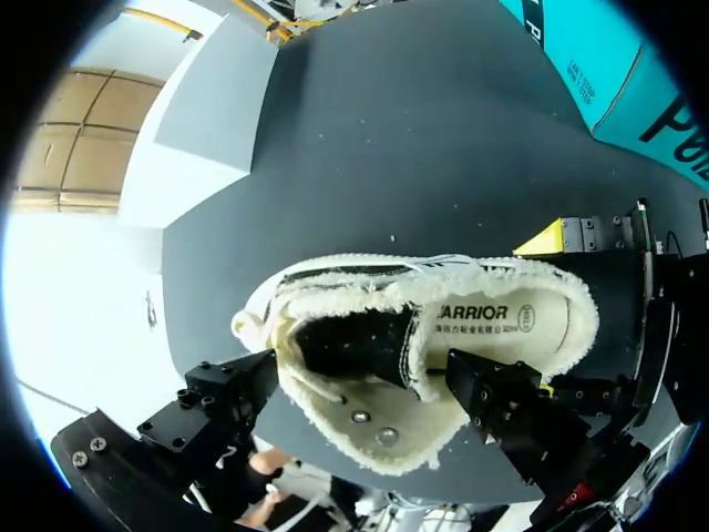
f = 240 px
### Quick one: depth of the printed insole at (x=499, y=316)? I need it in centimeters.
12.6 cm.

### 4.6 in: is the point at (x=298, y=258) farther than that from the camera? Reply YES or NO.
YES.

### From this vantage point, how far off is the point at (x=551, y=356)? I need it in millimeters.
101 mm.

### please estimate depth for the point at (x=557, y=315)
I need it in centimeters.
10.6 cm.

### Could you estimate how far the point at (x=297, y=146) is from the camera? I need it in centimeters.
22.5 cm.

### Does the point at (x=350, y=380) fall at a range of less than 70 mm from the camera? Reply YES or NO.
NO.

